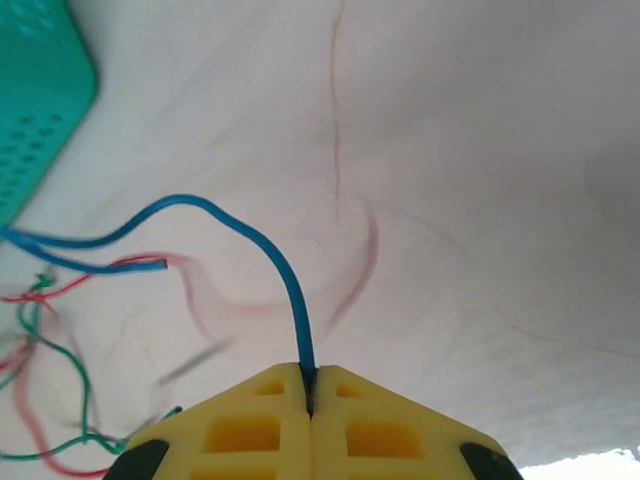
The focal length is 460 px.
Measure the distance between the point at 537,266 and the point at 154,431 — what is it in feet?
0.323

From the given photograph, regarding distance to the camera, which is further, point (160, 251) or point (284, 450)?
point (160, 251)

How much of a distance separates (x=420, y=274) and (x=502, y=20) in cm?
7.2

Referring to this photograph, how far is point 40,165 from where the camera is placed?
235 mm

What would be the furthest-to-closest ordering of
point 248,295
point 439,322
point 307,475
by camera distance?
point 248,295
point 439,322
point 307,475

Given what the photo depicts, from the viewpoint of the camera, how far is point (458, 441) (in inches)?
2.59

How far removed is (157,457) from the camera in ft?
0.200

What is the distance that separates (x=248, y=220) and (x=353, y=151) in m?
0.050

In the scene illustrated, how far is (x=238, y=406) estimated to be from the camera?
0.075 meters

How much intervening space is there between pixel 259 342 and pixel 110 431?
0.410 feet

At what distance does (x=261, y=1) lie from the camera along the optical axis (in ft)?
0.520

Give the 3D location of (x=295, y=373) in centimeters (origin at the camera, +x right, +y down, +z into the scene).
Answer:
(-0.5, 2.5, 8.7)

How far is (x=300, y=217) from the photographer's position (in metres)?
0.159

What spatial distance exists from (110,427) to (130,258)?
96 mm

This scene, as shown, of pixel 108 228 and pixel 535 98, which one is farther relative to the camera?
pixel 108 228

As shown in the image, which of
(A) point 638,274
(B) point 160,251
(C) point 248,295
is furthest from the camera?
(B) point 160,251

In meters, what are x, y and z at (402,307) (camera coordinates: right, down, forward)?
(0.025, 0.021, 0.142)

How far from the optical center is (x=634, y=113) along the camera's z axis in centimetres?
10.5

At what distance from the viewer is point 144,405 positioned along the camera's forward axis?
223 millimetres

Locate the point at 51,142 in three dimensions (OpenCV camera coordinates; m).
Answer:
(-0.133, -0.048, 0.222)

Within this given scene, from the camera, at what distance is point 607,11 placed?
0.106 m

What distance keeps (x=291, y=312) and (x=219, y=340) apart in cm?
4.1

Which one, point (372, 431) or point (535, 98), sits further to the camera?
point (535, 98)
